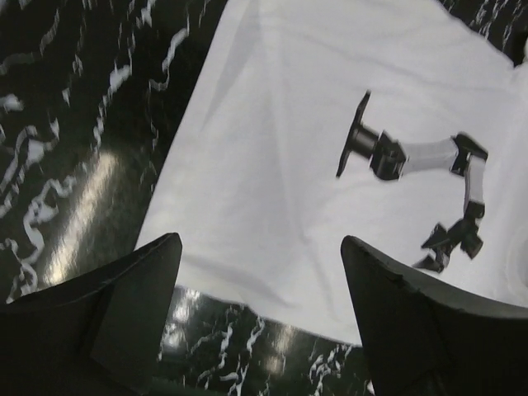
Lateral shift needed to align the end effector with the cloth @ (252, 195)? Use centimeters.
1.5 cm left
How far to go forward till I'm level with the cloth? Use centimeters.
roughly 17.1 cm
